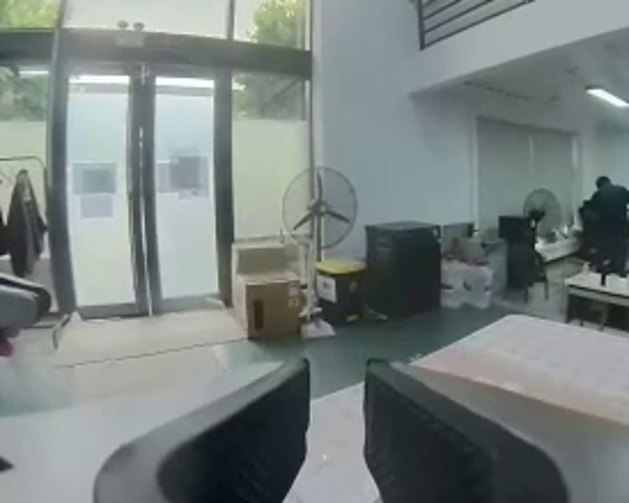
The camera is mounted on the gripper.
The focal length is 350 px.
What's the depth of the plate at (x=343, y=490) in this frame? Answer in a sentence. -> The distance between the lens and the plate at (x=343, y=490) is 56.5 cm.
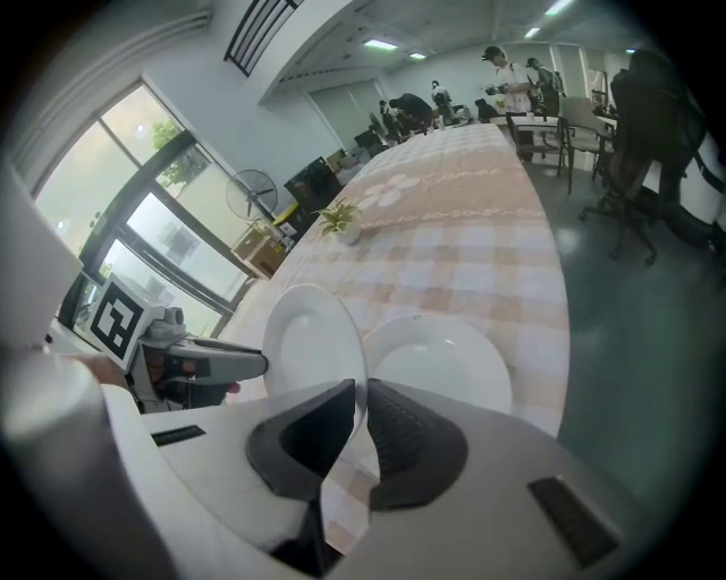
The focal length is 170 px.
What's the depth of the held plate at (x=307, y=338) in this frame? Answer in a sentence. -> The distance between the lens and the held plate at (x=307, y=338) is 14.7 cm.
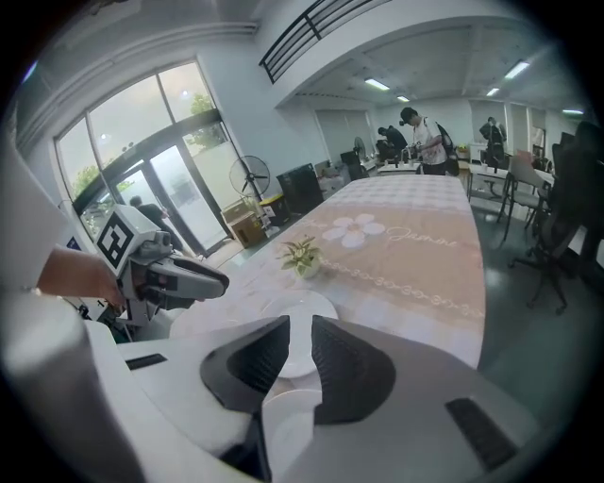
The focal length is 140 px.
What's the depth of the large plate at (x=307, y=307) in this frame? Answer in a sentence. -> The distance between the lens and the large plate at (x=307, y=307) is 25.0 cm.
